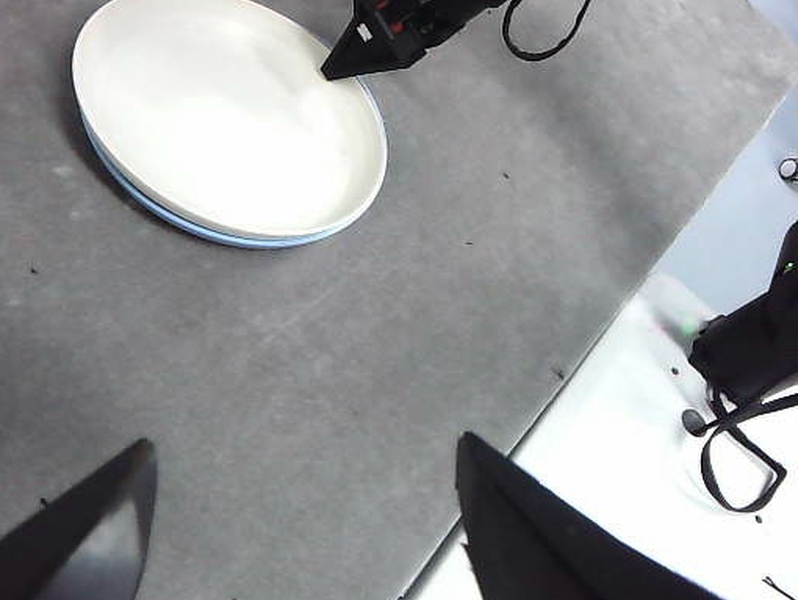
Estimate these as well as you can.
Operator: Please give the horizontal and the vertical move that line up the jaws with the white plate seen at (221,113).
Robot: 2.3 in left; 0.5 in up
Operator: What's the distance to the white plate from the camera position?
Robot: 18.7 in
